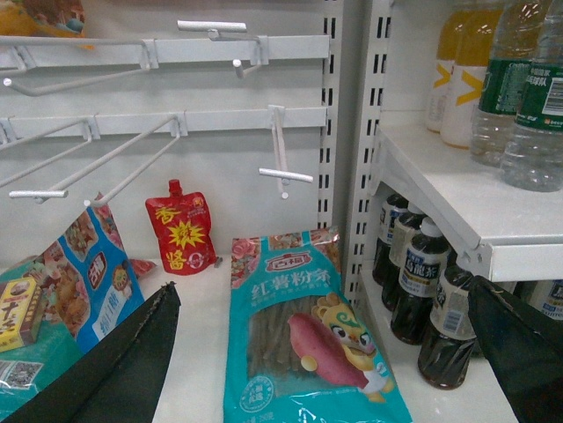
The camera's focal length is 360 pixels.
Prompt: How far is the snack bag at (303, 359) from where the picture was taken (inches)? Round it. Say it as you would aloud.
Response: sixteen inches

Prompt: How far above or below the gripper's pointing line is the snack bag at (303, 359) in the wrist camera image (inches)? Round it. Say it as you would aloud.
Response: eleven inches down

